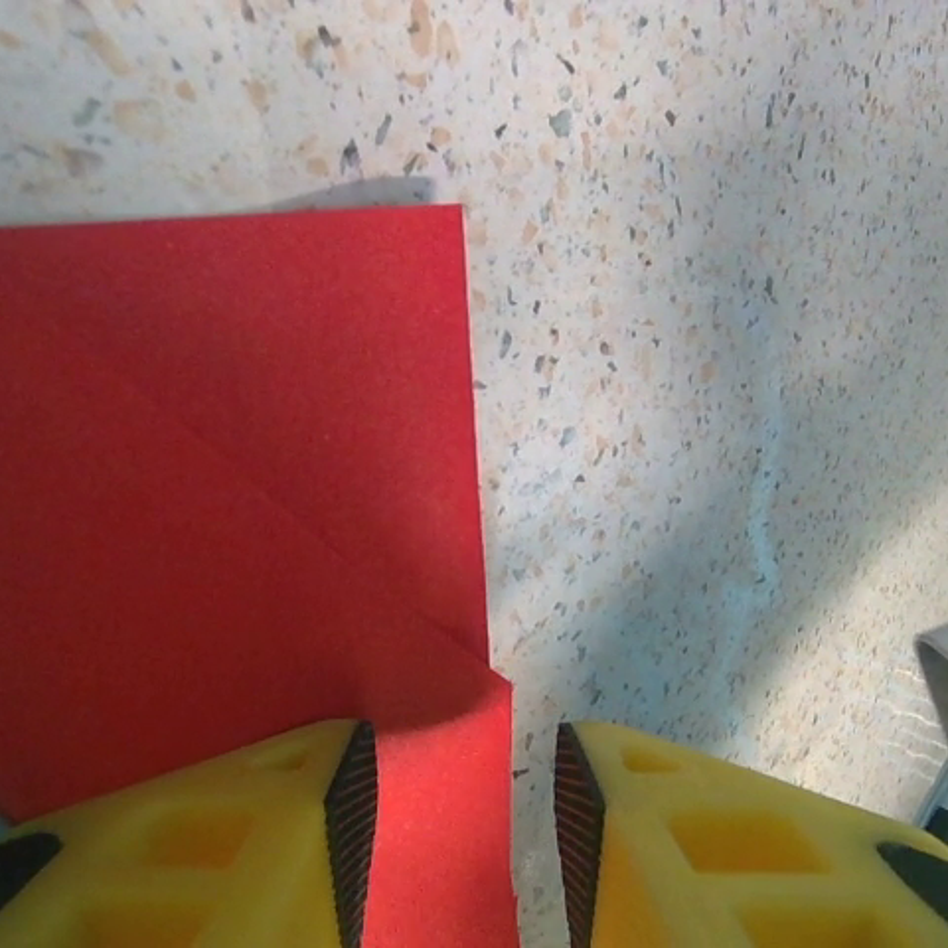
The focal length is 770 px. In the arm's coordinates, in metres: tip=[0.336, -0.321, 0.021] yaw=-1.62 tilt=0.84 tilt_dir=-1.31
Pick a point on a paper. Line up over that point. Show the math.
Paper: at (119, 494)
Spot straight below the gripper: (420, 730)
Offset right in the picture: about -0.034 m
Offset up in the picture: about 0.037 m
Picture right, in the arm's axes = (cos(yaw), sin(yaw)) = (cos(-1.62), sin(-1.62)) = (-0.049, -0.999)
Picture up, in the arm's axes = (-sin(yaw), cos(yaw)) = (0.999, -0.049)
Move = offset right * picture right + offset up * picture up = -0.034 * (-0.049, -0.999) + 0.037 * (0.999, -0.049) = (0.039, 0.032) m
New position = tip + move = (0.336, -0.321) + (0.039, 0.032) = (0.375, -0.289) m
Length of the move = sqrt(0.039^2 + 0.032^2) = 0.050 m
Lined up already (within 0.02 m)? 0.050 >= 0.02, so no
